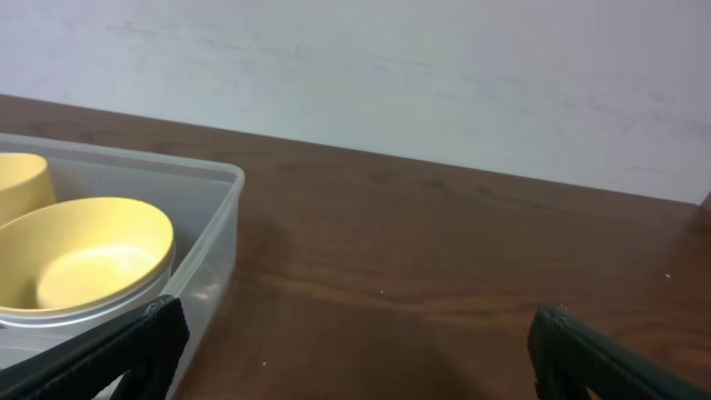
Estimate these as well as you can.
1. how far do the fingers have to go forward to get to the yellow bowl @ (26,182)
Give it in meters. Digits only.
0.173
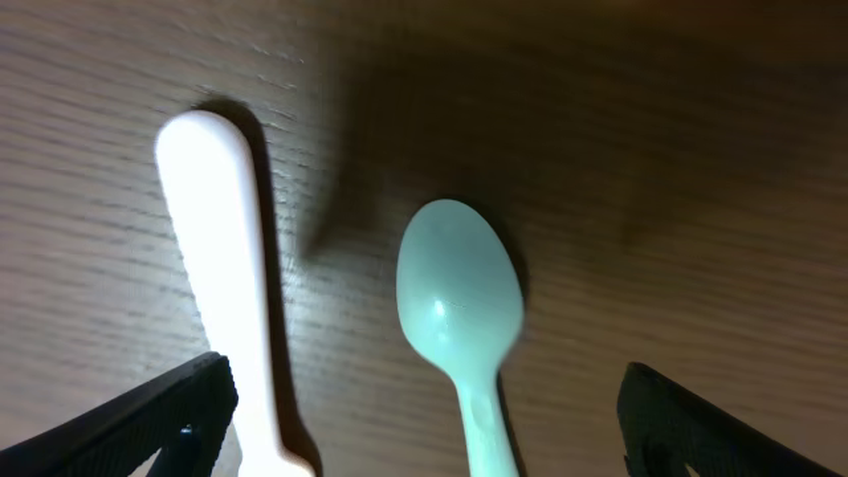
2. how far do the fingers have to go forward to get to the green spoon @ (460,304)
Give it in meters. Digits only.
0.024
